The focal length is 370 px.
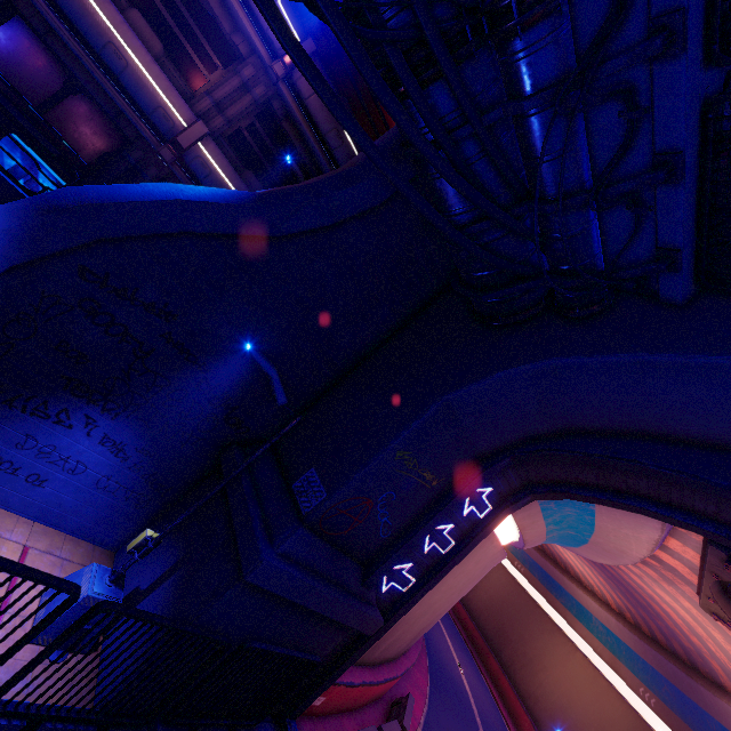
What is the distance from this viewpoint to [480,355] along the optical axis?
25.6 feet

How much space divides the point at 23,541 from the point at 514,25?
1188cm

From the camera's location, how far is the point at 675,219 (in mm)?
5336

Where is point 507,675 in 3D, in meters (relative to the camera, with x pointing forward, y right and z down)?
(32.44, 12.62, 27.52)

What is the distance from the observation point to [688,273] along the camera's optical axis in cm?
586

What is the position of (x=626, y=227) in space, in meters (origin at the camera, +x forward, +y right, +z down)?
(6.12, 4.37, -2.31)

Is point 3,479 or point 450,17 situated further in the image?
point 3,479

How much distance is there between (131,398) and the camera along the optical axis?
772cm

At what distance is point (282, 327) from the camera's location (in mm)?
8562

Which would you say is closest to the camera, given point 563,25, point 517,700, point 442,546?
point 563,25

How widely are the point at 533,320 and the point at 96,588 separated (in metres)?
9.93

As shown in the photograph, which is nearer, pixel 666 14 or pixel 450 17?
pixel 666 14

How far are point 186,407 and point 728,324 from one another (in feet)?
33.3

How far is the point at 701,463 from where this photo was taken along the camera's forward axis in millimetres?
6785

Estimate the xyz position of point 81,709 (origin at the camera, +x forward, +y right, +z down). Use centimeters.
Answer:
(511, -396, 481)

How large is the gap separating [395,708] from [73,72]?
24439 mm

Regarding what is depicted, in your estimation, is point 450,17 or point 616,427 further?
point 616,427

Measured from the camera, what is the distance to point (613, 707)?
984 inches

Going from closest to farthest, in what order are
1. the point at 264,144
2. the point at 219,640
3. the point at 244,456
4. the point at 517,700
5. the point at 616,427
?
the point at 219,640, the point at 616,427, the point at 244,456, the point at 264,144, the point at 517,700

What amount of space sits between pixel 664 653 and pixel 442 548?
77.4ft

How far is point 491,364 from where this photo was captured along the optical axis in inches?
295

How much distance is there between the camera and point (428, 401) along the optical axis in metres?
7.69

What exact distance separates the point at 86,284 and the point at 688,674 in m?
32.1
